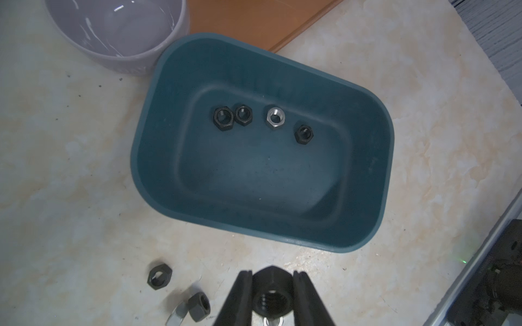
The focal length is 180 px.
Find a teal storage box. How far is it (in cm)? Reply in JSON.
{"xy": [253, 174], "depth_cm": 22.7}
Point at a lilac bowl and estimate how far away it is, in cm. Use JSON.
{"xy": [121, 28], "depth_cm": 20.5}
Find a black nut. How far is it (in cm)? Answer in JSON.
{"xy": [271, 293], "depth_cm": 8.7}
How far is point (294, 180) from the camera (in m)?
0.23
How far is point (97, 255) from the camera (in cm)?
19.4
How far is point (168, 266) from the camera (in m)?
0.20
